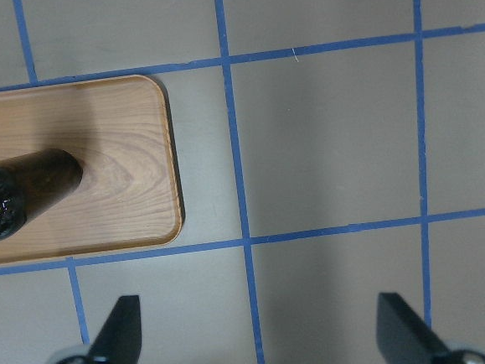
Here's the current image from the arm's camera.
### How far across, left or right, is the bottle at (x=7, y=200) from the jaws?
Something like 0.208 m left.

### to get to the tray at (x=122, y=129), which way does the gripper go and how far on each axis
0.144 m left, 0.066 m up and 0.343 m forward from the fingertips.

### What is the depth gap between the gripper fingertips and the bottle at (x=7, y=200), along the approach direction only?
0.186 m along the approach axis.

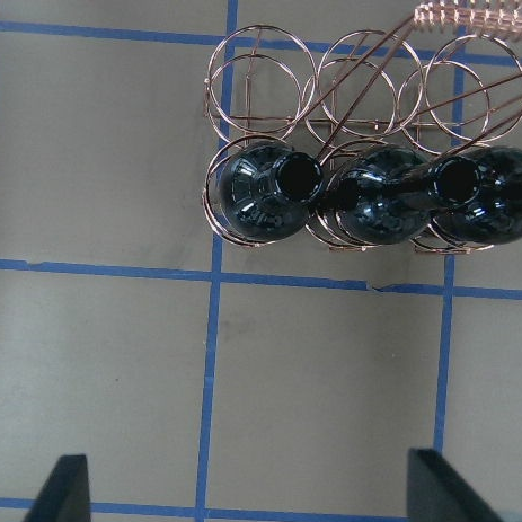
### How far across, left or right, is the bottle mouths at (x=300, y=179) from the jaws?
Something like 0.037 m right.

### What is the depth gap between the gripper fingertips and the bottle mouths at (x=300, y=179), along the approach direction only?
0.120 m along the approach axis.

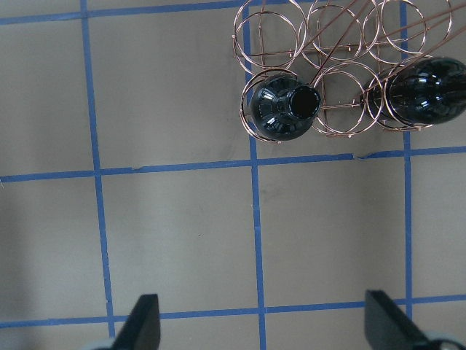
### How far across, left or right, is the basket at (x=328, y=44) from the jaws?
Something like 0.126 m right.

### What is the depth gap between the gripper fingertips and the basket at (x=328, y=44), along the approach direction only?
0.362 m along the approach axis.

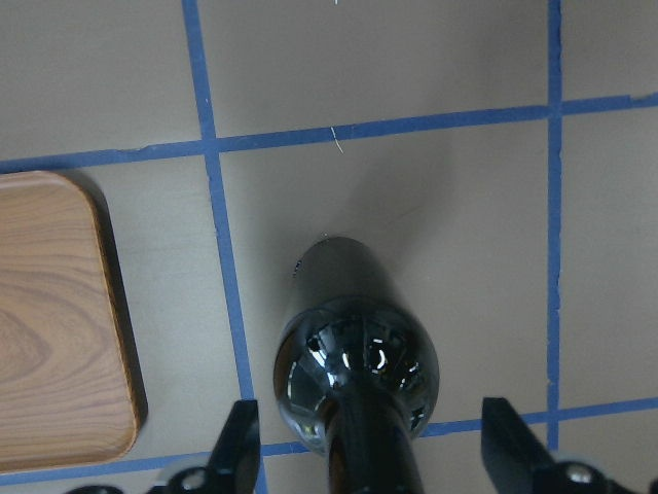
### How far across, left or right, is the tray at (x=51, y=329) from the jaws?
Something like 0.218 m left.

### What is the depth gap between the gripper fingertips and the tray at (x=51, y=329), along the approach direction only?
0.187 m along the approach axis.

